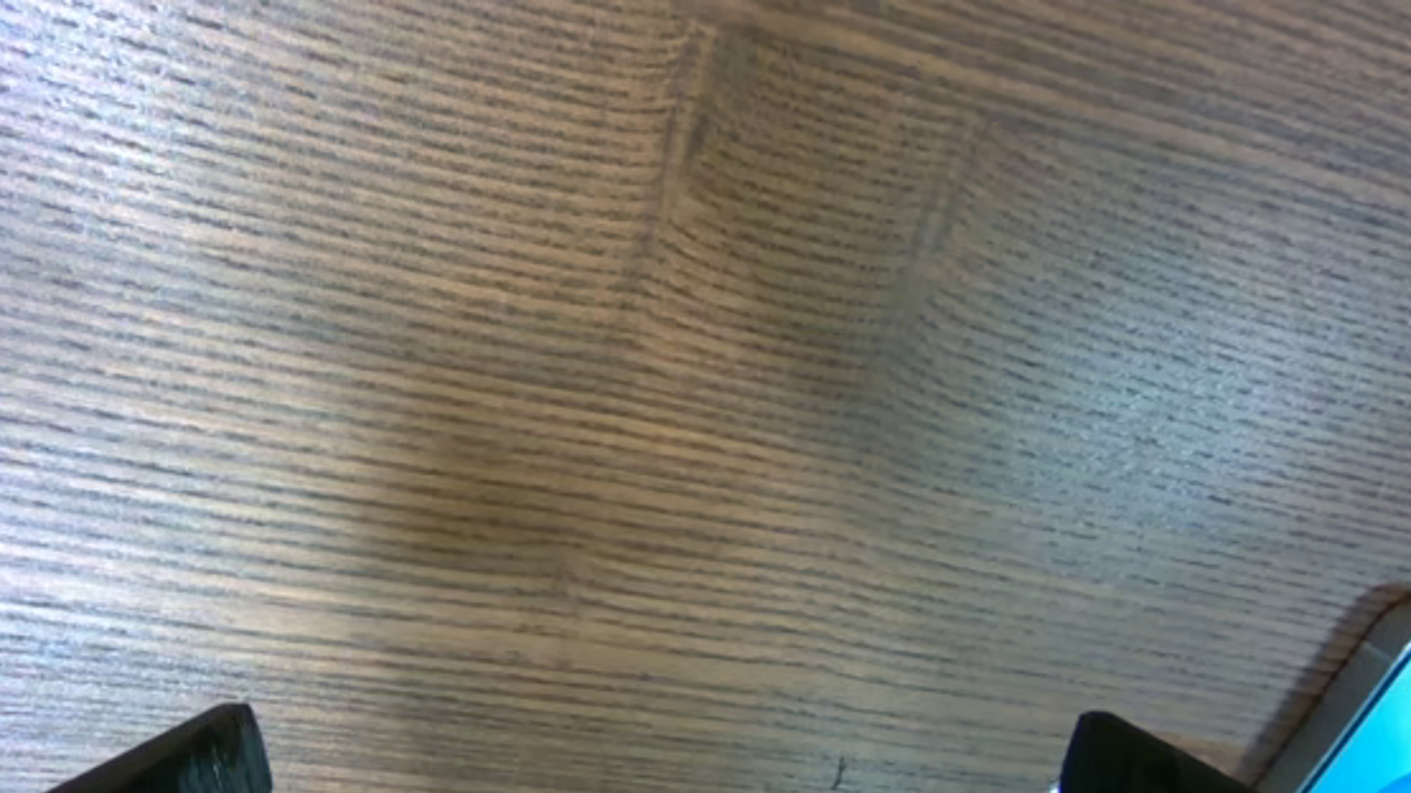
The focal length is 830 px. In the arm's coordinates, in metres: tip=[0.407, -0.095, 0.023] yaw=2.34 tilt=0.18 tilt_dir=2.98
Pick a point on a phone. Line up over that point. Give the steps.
Phone: pixel (1379, 771)
Going straight down, the gripper lands at: (638, 599)
Gap right in the picture ≈ 0.140 m
Gap up in the picture ≈ -0.044 m
Picture right, in the arm's axes = (cos(yaw), sin(yaw)) = (cos(2.34), sin(2.34)) = (-0.696, 0.718)
Picture up, in the arm's axes = (-sin(yaw), cos(yaw)) = (-0.718, -0.696)
Move = gap right · picture right + gap up · picture up = 0.140 · (-0.696, 0.718) + (-0.044) · (-0.718, -0.696) = (-0.066, 0.131) m
Target = tip + move = (0.407, -0.095) + (-0.066, 0.131) = (0.341, 0.036) m
Length of the move = √((-0.066)² + 0.131²) = 0.147 m
Already lined up (within 0.02 m)? 0.147 ≥ 0.02, so no
